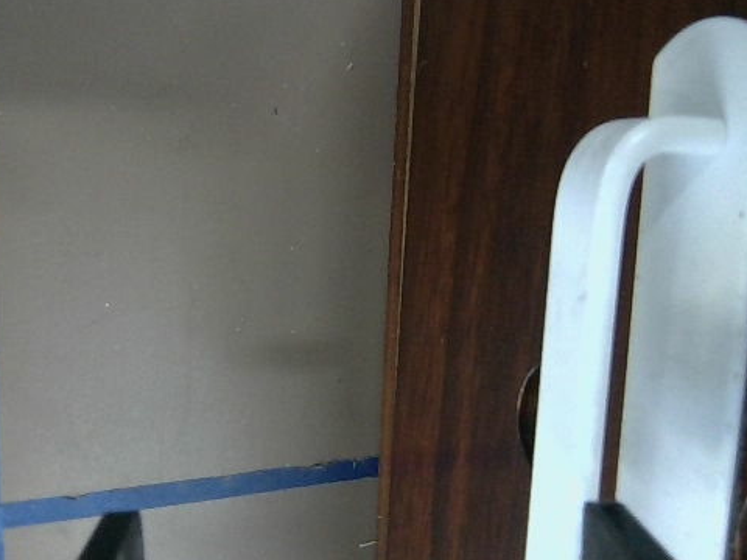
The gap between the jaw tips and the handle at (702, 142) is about 10.7 cm.
